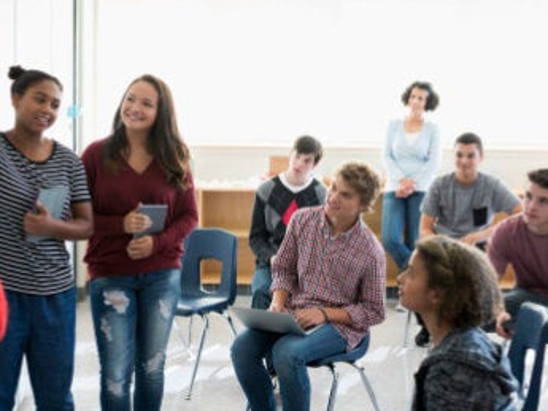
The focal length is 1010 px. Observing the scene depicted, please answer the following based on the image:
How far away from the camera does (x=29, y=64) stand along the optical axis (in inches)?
182

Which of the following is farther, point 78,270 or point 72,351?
point 78,270

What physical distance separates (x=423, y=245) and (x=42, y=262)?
3.66ft

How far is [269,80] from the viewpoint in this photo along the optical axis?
7.82 m

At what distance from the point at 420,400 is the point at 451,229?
10.2 feet

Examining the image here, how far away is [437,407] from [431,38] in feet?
19.0

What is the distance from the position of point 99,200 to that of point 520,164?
494cm

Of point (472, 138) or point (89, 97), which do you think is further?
point (89, 97)

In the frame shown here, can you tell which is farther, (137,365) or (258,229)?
(258,229)

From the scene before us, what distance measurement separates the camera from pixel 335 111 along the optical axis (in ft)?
25.8

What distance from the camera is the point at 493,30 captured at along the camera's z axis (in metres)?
7.86

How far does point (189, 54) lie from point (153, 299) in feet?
14.9

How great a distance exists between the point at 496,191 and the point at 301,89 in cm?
270

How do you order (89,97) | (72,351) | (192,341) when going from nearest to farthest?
1. (72,351)
2. (192,341)
3. (89,97)

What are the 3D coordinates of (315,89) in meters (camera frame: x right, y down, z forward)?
(0.32, -0.90, 7.84)

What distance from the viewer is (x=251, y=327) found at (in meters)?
3.80

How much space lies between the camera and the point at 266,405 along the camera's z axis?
374 cm

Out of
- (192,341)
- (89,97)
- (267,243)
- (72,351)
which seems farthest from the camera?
(89,97)

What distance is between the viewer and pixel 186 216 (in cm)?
357

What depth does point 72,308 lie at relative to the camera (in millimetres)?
3102

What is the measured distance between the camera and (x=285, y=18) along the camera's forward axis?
7813 millimetres

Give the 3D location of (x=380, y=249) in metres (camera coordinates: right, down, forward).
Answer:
(0.40, 0.17, 3.76)

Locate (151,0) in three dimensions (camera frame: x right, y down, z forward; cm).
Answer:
(-94, -157, 770)
